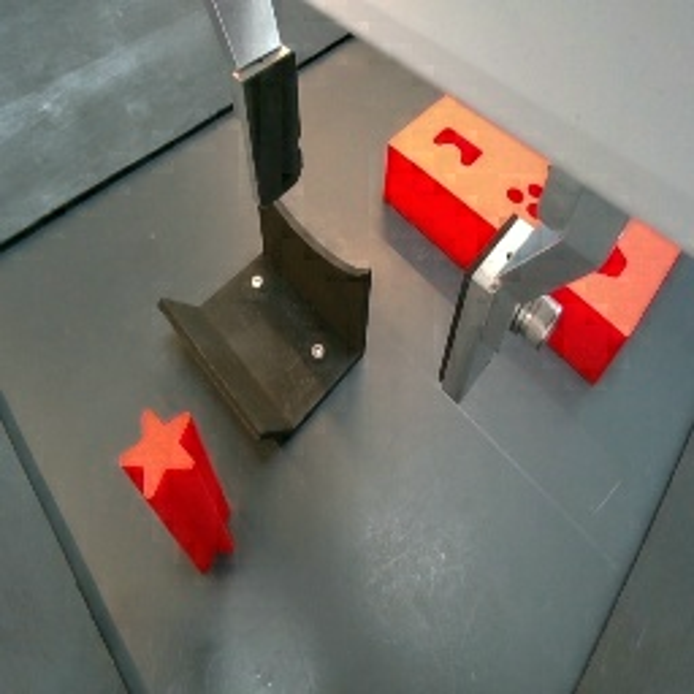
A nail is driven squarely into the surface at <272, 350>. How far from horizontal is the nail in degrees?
89°
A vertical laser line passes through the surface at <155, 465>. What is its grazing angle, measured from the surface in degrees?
88°
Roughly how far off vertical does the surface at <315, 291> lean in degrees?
3°
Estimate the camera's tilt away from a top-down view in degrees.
35°
